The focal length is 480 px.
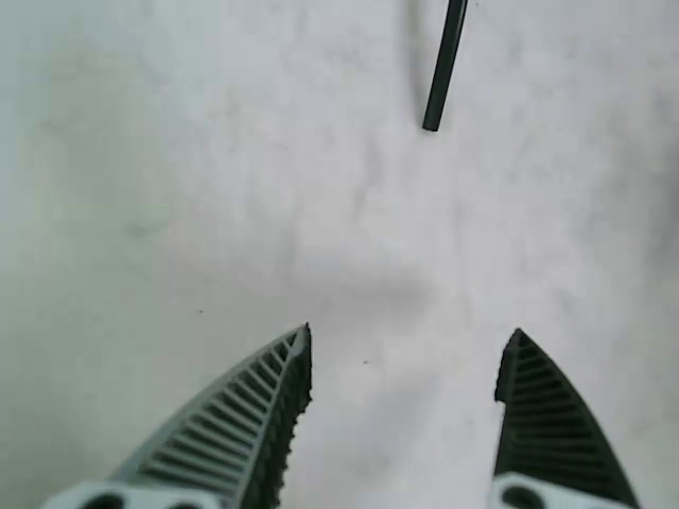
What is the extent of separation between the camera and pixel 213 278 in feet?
0.524

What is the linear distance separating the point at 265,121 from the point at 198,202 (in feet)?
0.114

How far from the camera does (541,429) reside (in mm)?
90

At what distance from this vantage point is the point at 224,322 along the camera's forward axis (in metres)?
0.160

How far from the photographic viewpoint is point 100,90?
0.164 metres

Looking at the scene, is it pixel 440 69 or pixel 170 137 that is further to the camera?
pixel 170 137

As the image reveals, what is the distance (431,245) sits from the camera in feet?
0.495

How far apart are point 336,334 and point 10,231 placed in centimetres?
12.1

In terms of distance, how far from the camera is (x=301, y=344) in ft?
0.375

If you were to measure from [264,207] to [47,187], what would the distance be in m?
0.078

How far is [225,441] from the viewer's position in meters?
0.087

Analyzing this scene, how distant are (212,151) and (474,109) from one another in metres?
0.085

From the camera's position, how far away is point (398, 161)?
0.498ft

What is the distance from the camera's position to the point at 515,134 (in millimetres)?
147

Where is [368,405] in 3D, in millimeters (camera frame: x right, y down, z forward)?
(9, 48, 154)

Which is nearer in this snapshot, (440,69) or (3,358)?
(440,69)

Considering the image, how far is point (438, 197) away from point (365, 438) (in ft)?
0.263

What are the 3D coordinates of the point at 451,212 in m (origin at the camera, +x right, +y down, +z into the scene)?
(0.035, -0.013, 0.150)

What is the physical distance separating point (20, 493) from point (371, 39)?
0.651 ft

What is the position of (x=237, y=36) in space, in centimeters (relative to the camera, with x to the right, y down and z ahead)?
(-3.4, -7.2, 15.8)
